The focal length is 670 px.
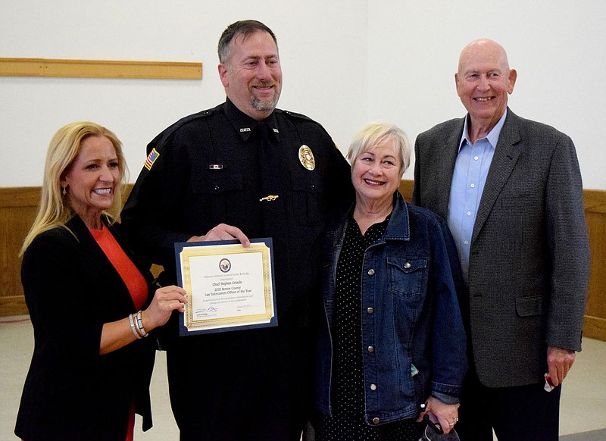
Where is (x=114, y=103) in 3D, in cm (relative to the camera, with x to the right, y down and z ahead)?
(-179, -111, 636)

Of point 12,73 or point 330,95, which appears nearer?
point 12,73

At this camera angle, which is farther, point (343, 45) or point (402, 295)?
point (343, 45)

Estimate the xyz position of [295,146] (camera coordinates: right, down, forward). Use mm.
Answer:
(-28, -264, 2391)

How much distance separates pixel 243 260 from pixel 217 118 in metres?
0.57

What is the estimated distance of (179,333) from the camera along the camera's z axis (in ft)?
6.40

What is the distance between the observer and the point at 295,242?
225cm

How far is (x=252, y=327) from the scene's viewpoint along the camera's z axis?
2062 mm

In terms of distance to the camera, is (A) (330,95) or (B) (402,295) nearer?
(B) (402,295)

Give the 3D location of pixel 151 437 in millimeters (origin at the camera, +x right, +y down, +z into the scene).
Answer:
(-808, 1154, 3557)

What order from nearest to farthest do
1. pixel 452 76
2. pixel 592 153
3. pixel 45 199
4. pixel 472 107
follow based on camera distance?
pixel 45 199
pixel 472 107
pixel 592 153
pixel 452 76

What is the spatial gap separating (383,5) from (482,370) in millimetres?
5766

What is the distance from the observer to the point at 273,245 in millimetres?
2201

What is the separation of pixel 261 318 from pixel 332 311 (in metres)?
0.25

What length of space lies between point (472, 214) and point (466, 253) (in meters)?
0.14

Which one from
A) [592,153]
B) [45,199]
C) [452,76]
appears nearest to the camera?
[45,199]

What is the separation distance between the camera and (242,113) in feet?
7.64

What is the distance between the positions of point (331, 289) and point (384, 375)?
1.05ft

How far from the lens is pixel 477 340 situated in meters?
2.32

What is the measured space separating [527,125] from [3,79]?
502 centimetres

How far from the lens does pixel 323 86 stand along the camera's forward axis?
7328mm

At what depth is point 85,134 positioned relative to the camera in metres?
2.04

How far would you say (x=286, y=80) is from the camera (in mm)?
7156
